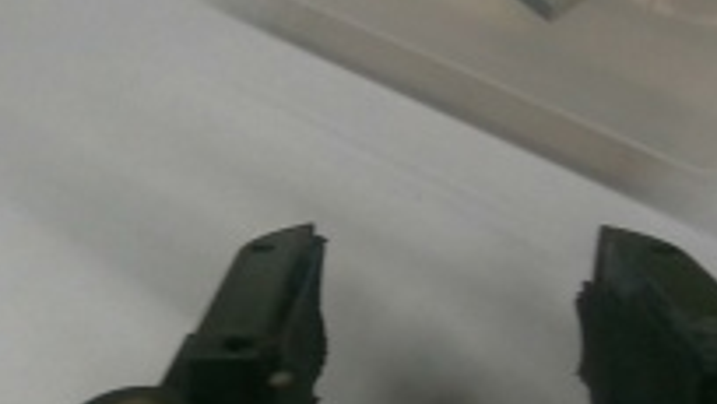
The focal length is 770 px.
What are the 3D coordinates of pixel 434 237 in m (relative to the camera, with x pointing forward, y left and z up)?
(0.144, -0.014, -0.007)

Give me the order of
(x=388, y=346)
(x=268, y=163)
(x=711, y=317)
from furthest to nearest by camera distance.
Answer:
(x=268, y=163)
(x=388, y=346)
(x=711, y=317)

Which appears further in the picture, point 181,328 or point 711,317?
point 181,328

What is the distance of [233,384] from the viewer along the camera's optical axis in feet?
0.229

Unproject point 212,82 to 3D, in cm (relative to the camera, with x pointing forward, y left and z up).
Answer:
(16.7, 3.1, 2.5)

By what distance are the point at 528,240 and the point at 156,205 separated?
0.072 m

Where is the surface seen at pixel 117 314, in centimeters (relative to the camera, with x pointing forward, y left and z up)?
(13.7, 4.3, -2.0)

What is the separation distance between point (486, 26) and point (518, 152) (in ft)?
0.119

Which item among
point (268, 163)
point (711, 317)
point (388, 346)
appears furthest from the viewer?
point (268, 163)

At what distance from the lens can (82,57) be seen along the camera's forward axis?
0.173 metres

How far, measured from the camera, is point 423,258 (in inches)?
5.56

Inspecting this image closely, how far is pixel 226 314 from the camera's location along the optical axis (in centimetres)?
7.8

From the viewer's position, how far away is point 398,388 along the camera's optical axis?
0.417 ft

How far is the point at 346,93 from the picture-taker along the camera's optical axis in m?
0.164

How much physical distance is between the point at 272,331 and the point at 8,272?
8.9 centimetres

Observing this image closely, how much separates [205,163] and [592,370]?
86 millimetres

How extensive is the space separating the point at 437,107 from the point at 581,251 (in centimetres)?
4.3

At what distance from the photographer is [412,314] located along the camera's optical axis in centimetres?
13.5

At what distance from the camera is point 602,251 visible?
0.323 feet

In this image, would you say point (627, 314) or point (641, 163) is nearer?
point (627, 314)

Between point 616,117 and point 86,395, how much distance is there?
0.115m

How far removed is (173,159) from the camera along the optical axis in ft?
0.513

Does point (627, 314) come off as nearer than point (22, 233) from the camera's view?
Yes
